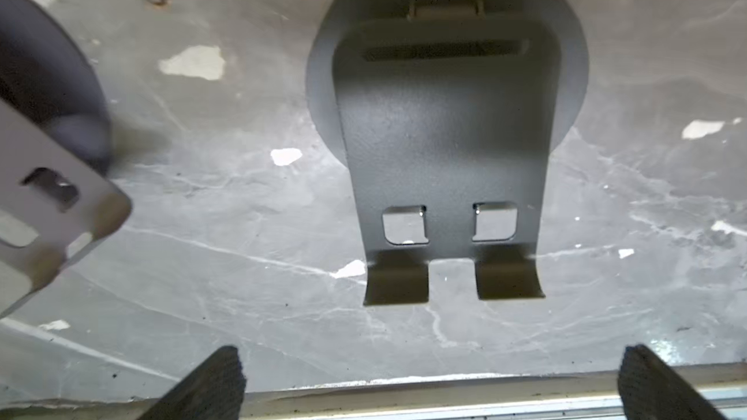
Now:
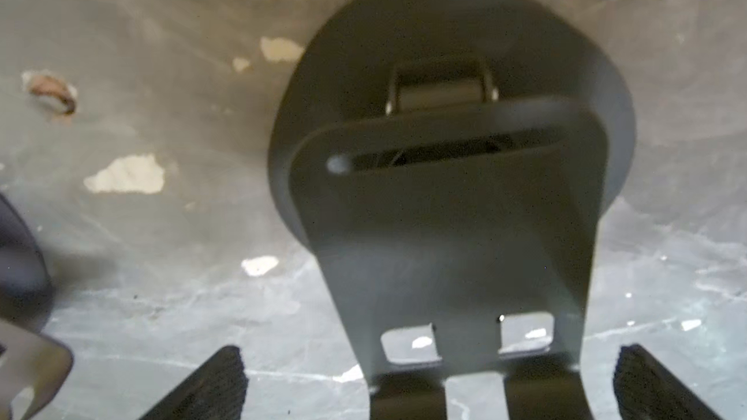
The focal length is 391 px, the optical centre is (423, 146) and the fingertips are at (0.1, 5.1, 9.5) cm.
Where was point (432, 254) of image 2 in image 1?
[430, 139]
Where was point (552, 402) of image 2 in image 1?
[509, 277]
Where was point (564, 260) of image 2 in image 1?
[528, 155]
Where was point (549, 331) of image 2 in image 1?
[513, 223]
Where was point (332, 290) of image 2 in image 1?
[349, 171]
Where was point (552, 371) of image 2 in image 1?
[513, 257]
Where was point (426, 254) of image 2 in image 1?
[425, 138]
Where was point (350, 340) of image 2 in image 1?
[357, 218]
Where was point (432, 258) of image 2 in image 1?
[429, 143]
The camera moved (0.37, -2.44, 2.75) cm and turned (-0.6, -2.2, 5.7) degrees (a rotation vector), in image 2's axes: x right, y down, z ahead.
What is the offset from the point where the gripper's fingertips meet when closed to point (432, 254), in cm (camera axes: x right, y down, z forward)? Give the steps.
In image 1: (430, 139)
Lens distortion: small
Corrected for the turn = (430, 139) rotated by (0.6, 2.2, -5.7) degrees = (444, 133)
Disparity in y = 133 − 254 = -121 px
Pixels from centre = 133 − 146 = -13 px
Depth = (focal length × move down − pixels from centre × move ahead) ÷ disparity = (391 × (-2.44) − (-13) × 2.75) ÷ (-121) = (-954.04 − (-35.75)) ÷ (-121) = -918.29 ÷ (-121) = 7.6 cm
Right of the camera = (x − centre x) × depth ÷ focal length = (432 − 423) × 7.6 ÷ 391 = 0.2 cm
Down from the camera = (y − centre y) × depth ÷ focal length = (254 − 146) × 7.6 ÷ 391 = 2.1 cm
From the fingertips = (right, down, depth) − fingertips = (0.2, 2.1, 7.6) − (0.1, 5.1, 9.5) = (0.1, -3.0, -1.9) cm
Would the fingertips close on that exact spot? no
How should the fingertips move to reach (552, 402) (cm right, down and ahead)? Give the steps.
In image 1: (509, 277)
Lens distortion: small
Corrected for the turn = (509, 277) rotated by (0.6, 2.2, -5.7) degrees = (537, 264)
Disparity in y = 264 − 402 = -138 px
Pixels from centre = 264 − 146 = 118 px
Depth = (focal length × move down − pixels from centre × move ahead) ÷ disparity = (391 × (-2.44) − 118 × 2.75) ÷ (-138) = (-954.04 − 324.5) ÷ (-138) = -1278.54 ÷ (-138) = 9.3 cm
Right of the camera ≈ 3.0 cm
Down from the camera ≈ 5.7 cm
From the fingertips = (right, down, depth) − fingertips = (3.0, 5.7, 9.3) − (0.1, 5.1, 9.5) = (2.9, 0.6, -0.2) cm
Would the fingertips close on that exact spot? maybe
